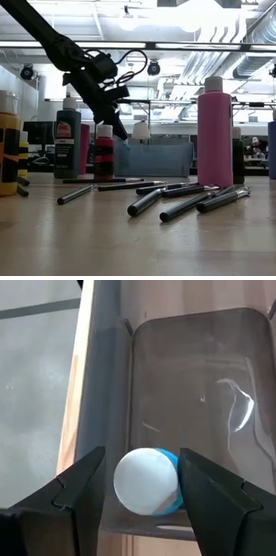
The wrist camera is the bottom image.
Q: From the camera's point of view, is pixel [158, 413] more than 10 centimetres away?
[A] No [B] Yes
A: [B]
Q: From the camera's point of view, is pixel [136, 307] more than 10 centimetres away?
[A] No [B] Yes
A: [B]
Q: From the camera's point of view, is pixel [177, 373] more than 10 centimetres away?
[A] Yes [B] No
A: [A]
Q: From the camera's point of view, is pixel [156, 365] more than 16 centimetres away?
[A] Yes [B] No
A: [A]
